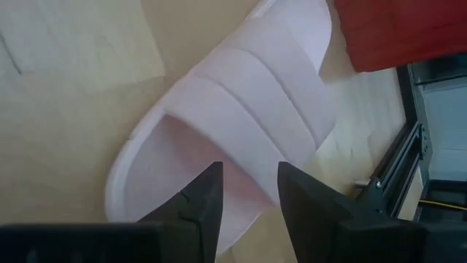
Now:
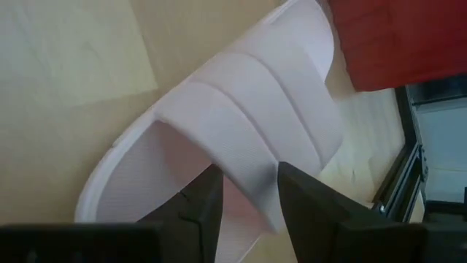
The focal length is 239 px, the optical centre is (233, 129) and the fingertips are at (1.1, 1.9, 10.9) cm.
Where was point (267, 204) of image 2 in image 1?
[266, 181]
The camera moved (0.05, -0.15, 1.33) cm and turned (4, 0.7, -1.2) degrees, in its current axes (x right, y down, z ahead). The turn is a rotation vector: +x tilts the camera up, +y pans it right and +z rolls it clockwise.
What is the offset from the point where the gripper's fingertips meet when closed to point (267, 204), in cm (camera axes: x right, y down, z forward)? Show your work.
Same point in image 1: (266, 181)
Lens distortion: small
Without the rotation = (266, 181) rotated by (-4, -0.7, 1.2) degrees = (262, 199)
Disparity in x = 262 - 267 = -5 px, too small to triangulate
Estimated depth: about 11.0 cm
Right of the camera = (x - centre x) * depth / focal length = (267 - 233) * 11.0 / 239 = 1.6 cm
Down from the camera = (y - centre y) * depth / focal length = (204 - 129) * 11.0 / 239 = 3.5 cm
From the fingertips = (right, down, depth) - fingertips = (1.6, 3.5, 11.0) - (1.1, 1.9, 10.9) = (0.5, 1.6, 0.1) cm
Is that point where the fingertips would close? maybe
